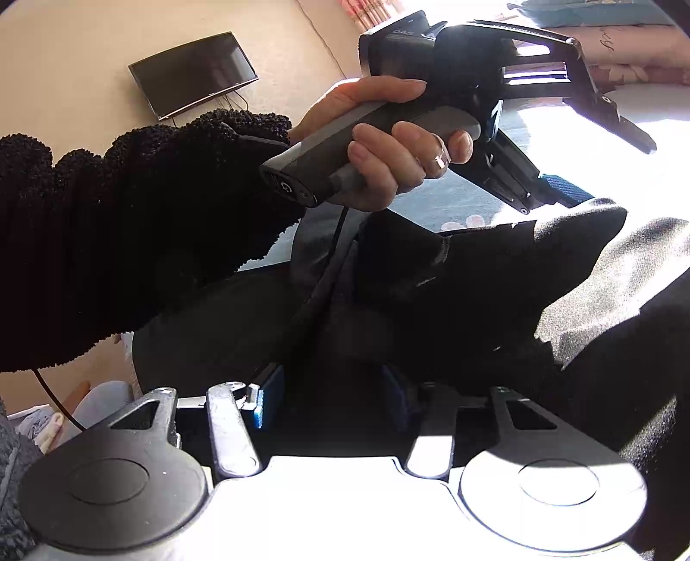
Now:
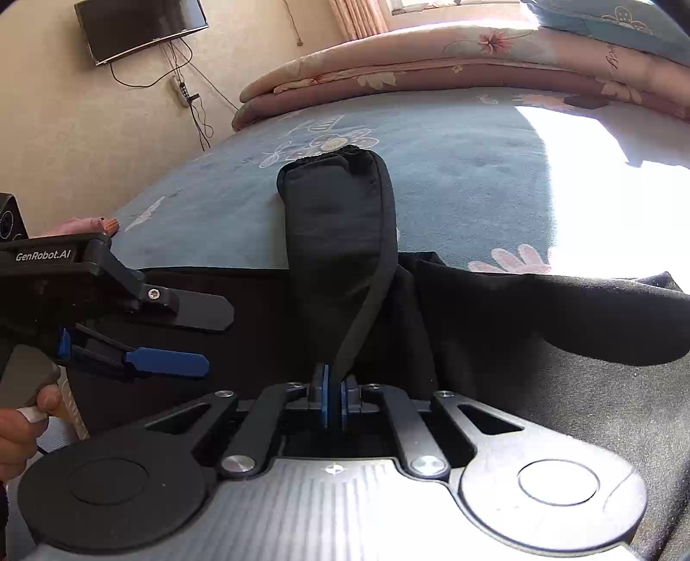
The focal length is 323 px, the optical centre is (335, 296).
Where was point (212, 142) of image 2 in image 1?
hidden
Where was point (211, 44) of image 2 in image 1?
[266, 94]
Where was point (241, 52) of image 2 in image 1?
[295, 99]
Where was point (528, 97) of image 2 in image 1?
[534, 105]
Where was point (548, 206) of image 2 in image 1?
hidden
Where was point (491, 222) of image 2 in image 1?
[455, 205]
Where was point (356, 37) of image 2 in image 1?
hidden
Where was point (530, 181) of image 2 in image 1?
hidden
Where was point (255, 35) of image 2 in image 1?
[305, 83]
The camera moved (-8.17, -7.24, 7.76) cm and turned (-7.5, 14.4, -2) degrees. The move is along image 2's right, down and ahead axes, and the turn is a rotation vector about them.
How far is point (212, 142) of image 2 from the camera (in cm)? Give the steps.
Same point in image 1: hidden, so can't triangulate
Estimated depth ≈ 157.4 cm
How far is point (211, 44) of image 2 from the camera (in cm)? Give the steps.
Same point in image 1: (266, 94)
Lens distortion: too large to triangulate
Estimated depth ≈ 135.7 cm
